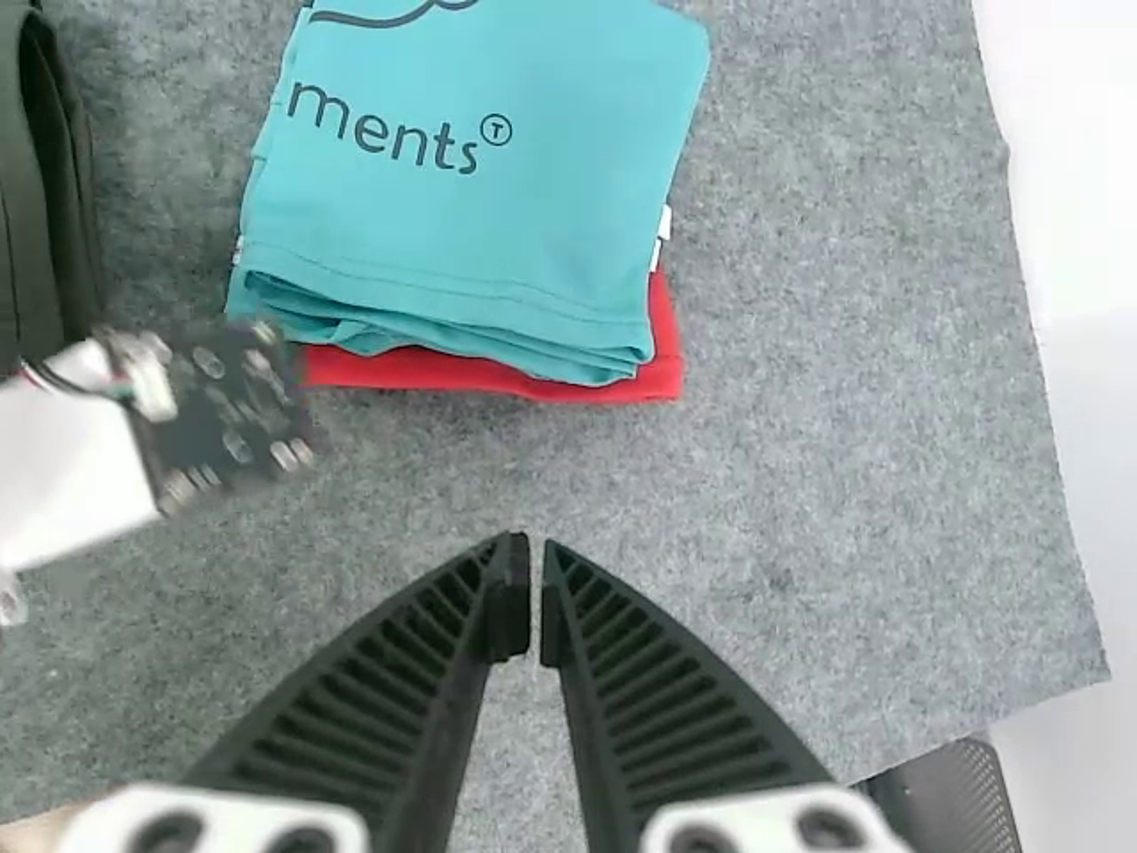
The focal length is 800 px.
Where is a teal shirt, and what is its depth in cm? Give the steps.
Position in the image: (482, 160)
Endpoints: (256, 140), (665, 200)
Span in pixels = √((665 - 256)² + (200 - 140)²) = 413 px
Real span ≈ 14.5 cm
Distance from the camera = focal length · real span / span in pixels = 800 · 14.5 / 413 = 28.1 cm
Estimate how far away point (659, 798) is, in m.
0.08
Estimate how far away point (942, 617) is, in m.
0.40
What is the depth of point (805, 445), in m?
0.38
